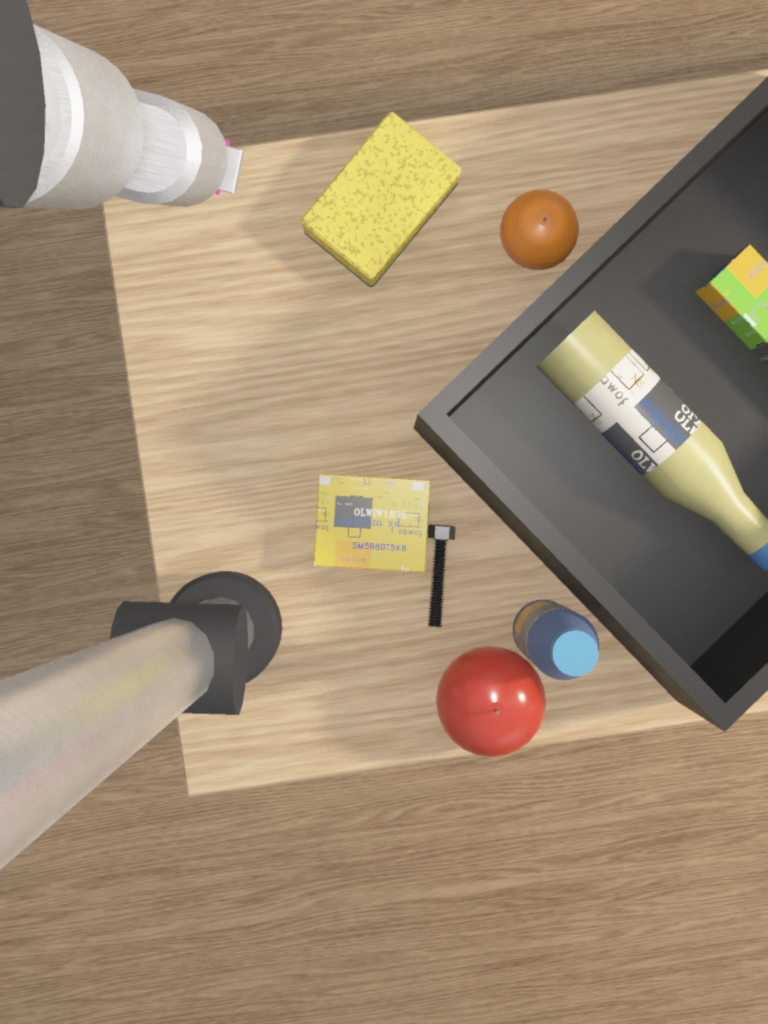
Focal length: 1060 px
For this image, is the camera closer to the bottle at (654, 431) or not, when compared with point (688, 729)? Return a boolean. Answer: True
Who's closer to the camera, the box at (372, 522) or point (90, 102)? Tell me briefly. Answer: Point (90, 102).
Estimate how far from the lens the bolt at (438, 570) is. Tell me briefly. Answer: I'd say 32.6 inches.
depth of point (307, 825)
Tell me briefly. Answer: It's roughly 60.1 inches from the lens.
